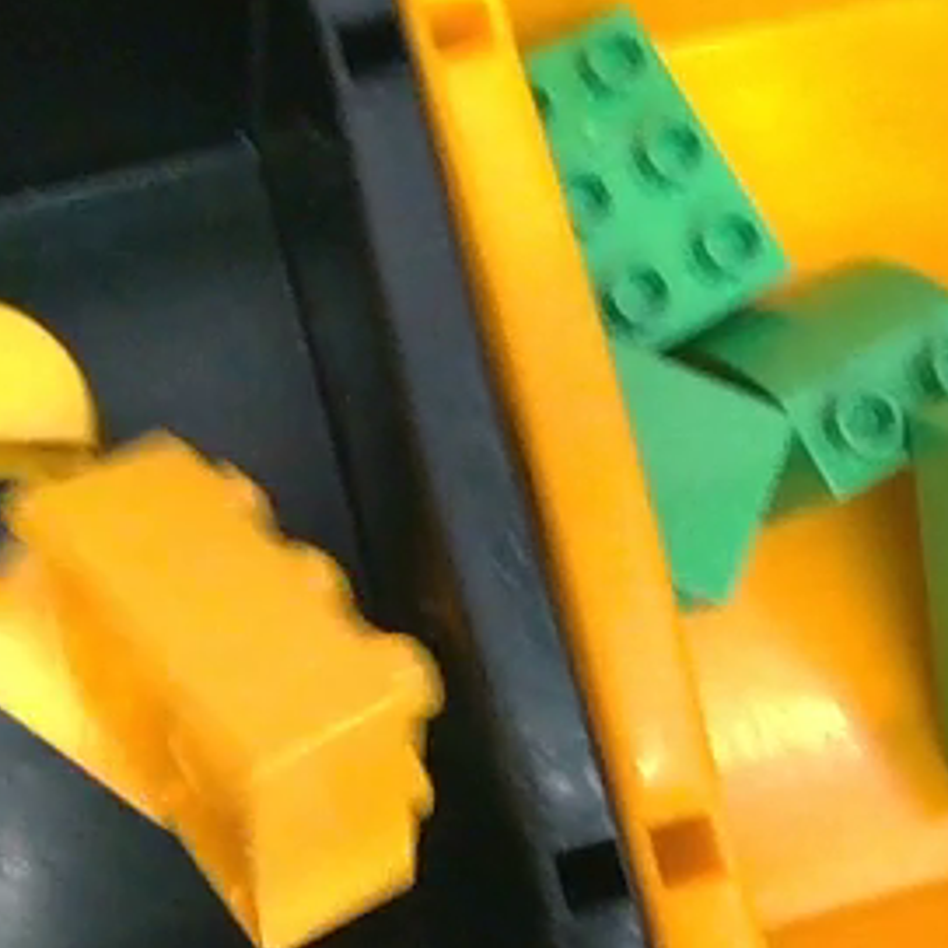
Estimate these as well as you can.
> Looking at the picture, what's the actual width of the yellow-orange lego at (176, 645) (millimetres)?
Best guess: 38 millimetres.
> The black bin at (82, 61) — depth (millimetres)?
About 180 millimetres.
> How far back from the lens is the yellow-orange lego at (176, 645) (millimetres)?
The camera is 157 millimetres from the yellow-orange lego at (176, 645).
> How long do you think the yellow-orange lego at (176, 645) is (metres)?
0.067 metres or so.
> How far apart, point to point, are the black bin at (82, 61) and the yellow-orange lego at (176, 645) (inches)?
Just about 3.2 inches.
